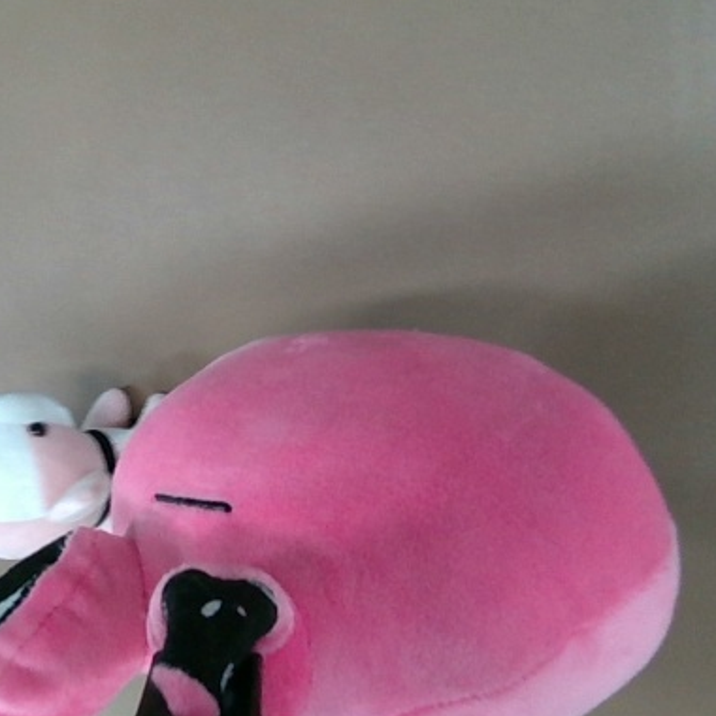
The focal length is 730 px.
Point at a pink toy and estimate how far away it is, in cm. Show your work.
Location: (449, 520)
Edge pixels: (71, 537), (677, 565)
Size in the image = sqrt((677 - 71)**2 + (565 - 537)**2) = 607 px
Real size ~ 17.7 cm
Distance from the camera = focal length * real size / size in the image = 730 * 17.7 / 607 = 21.3 cm
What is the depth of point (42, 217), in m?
0.570
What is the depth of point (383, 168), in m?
0.407
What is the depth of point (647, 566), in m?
0.201
